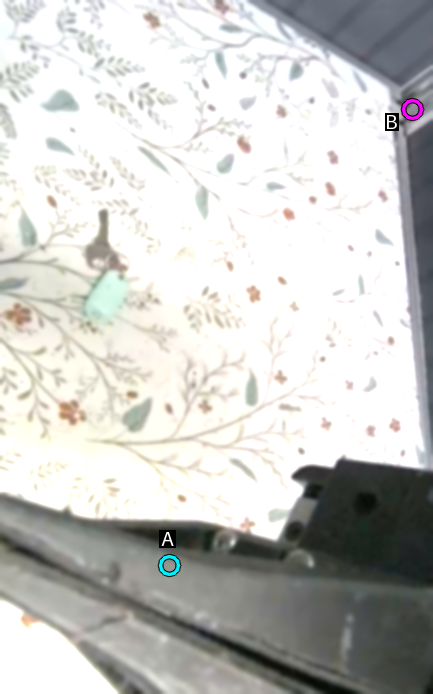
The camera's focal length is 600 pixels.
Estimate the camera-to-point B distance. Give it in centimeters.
84.4 centimeters
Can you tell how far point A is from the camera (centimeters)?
8.6 centimeters
